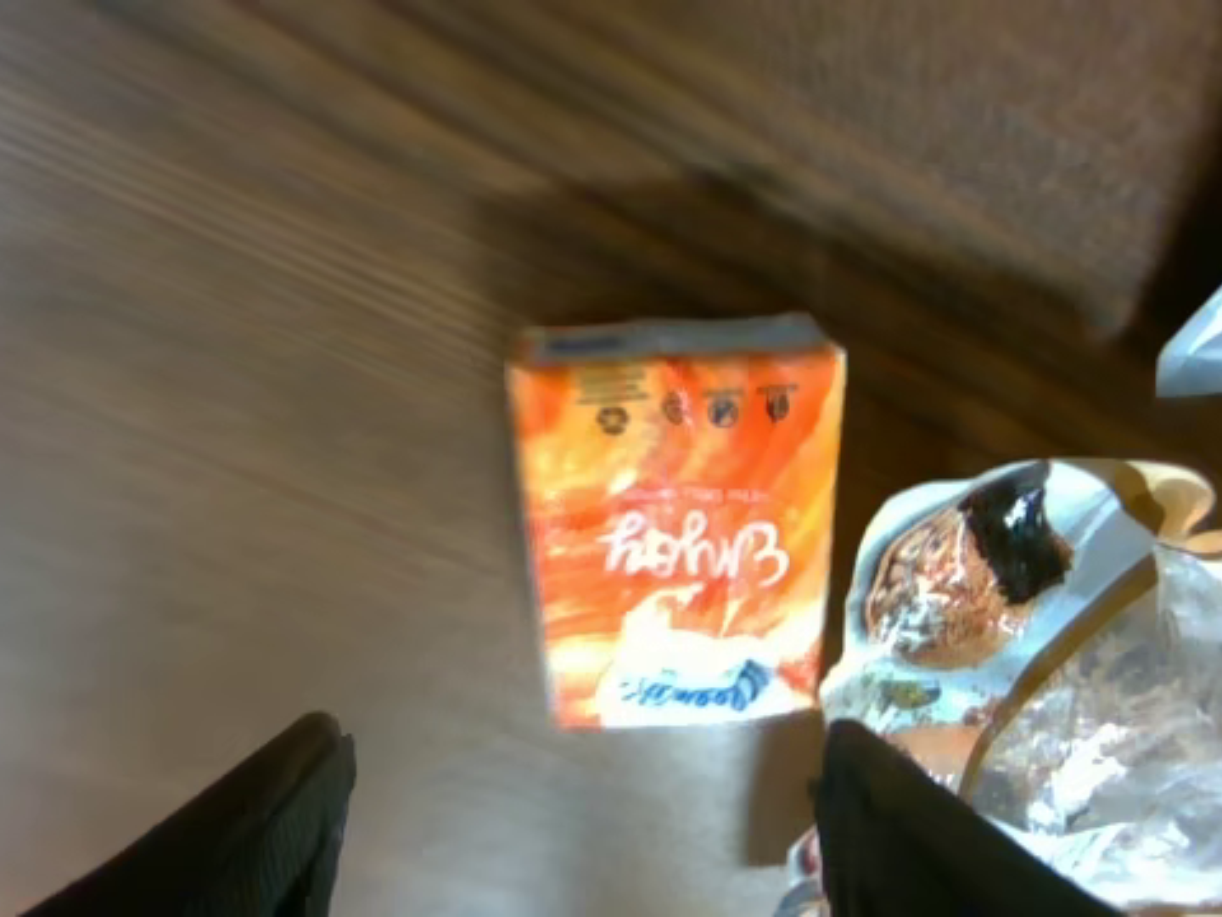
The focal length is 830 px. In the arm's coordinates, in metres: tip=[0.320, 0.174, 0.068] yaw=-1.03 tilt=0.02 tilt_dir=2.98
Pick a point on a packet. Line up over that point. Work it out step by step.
Packet: at (673, 411)
Where the gripper would land: (583, 544)
Offset right in the image ≈ 0.013 m
Offset up in the image ≈ 0.024 m
Image right, in the arm's axes = (cos(yaw), sin(yaw)) = (cos(-1.03), sin(-1.03)) = (0.515, -0.857)
Image up, in the arm's axes = (-sin(yaw), cos(yaw)) = (0.857, 0.515)
Move = offset right × image right + offset up × image up = 0.013 × (0.515, -0.857) + 0.024 × (0.857, 0.515) = (0.027, 0.001) m
New position = tip + move = (0.320, 0.174) + (0.027, 0.001) = (0.347, 0.175) m
Distance to move = √(0.027² + 0.001²) = 0.027 m
Lined up before the move (within 0.02 m)? 0.027 ≥ 0.02, so no
